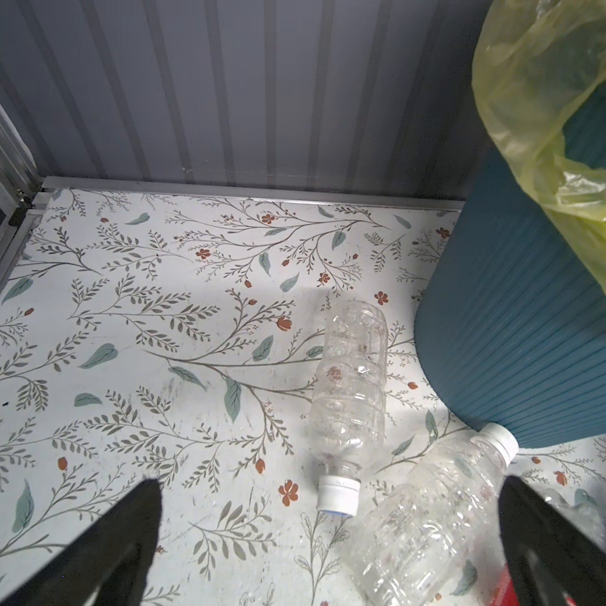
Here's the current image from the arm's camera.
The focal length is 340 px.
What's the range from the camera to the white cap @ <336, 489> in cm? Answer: around 24.6 centimetres
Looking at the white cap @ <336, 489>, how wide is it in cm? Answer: around 2.9 centimetres
